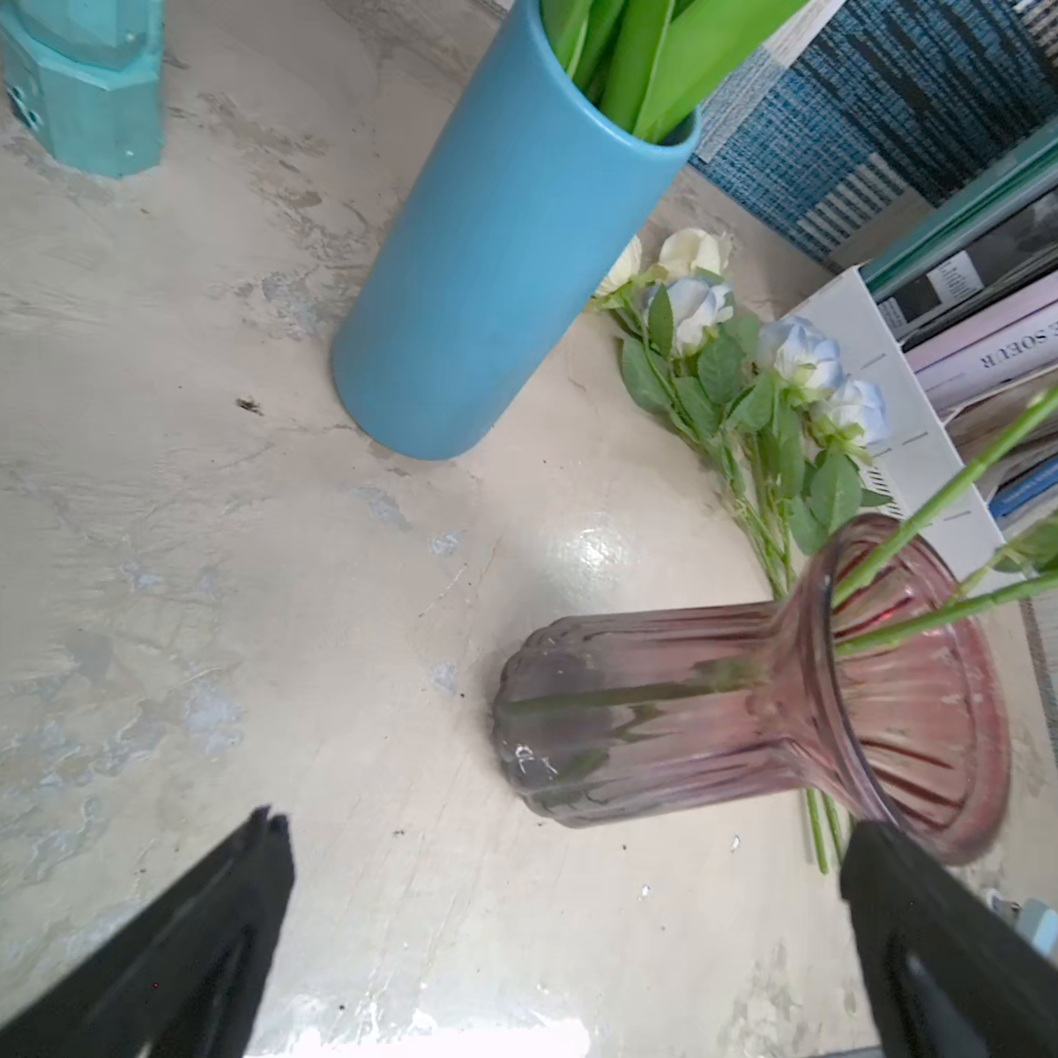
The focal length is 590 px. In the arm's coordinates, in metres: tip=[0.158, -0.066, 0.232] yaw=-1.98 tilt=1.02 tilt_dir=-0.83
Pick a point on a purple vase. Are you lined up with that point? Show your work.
Purple vase: pixel (718, 716)
Where the gripper would land if it went straight down: (299, 817)
Gap right in the picture ≈ 0.106 m
Gap up in the picture ≈ 0.033 m
Picture right, in the arm's axes = (cos(yaw), sin(yaw)) = (cos(-1.98), sin(-1.98)) = (-0.398, -0.917)
Picture up, in the arm's axes = (-sin(yaw), cos(yaw)) = (0.917, -0.398)
Move = gap right × picture right + gap up × picture up = 0.106 × (-0.398, -0.917) + 0.033 × (0.917, -0.398) = (-0.012, -0.110) m
Target = tip + move = (0.158, -0.066) + (-0.012, -0.110) = (0.146, -0.176) m
Length of the move = √((-0.012)² + (-0.110)²) = 0.111 m
Lined up (within 0.02 m)? 0.111 ≥ 0.02, so no
